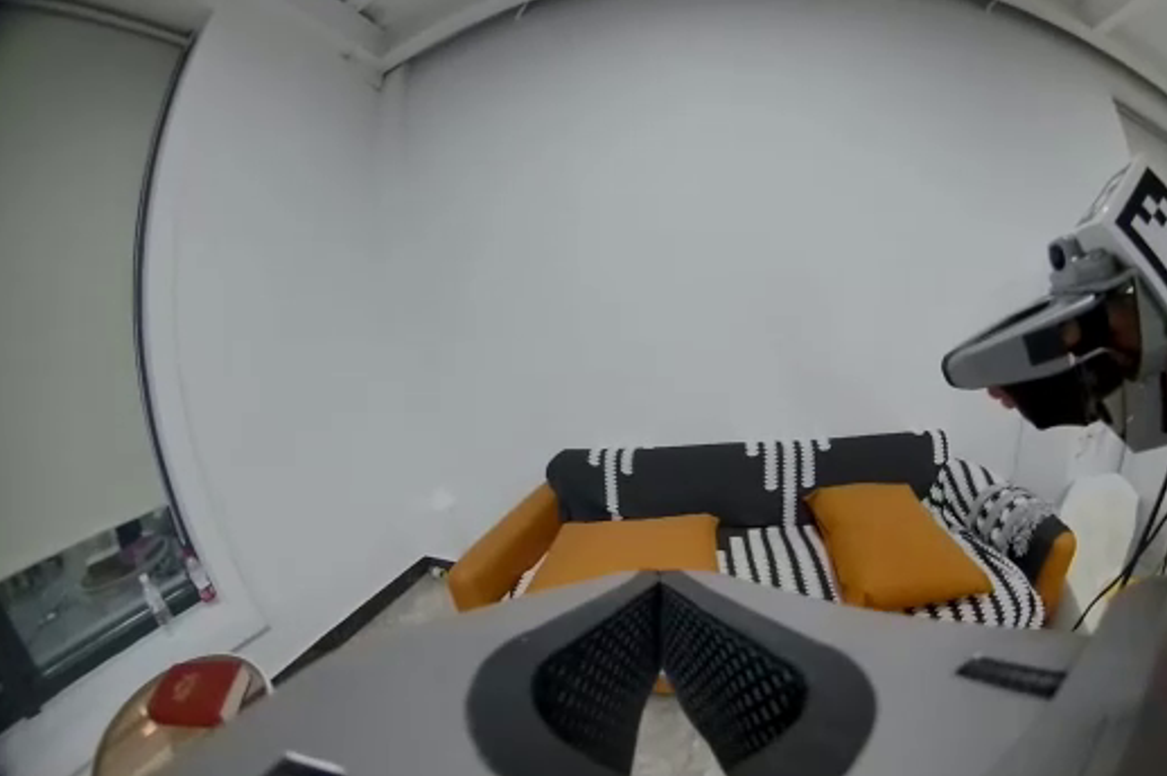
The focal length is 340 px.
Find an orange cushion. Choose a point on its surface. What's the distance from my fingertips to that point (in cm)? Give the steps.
Where the fingertips would meet: pixel (660, 561), depth ≈ 11.0 cm
Orange cushion: pixel (588, 551), depth ≈ 92.2 cm
Forward = object depth − fingertip depth = 92.2 − 11.0 = 81.2 cm
Right of the fingertips ≈ -14.8 cm
Down from the fingertips ≈ 36.6 cm
Total distance = √(forward² + right² + down²) = √(81.2² + (-14.8)² + 36.6²) = 90.3 cm
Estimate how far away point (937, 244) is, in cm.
90.4
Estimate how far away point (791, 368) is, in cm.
110.9
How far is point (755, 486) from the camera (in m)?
1.134
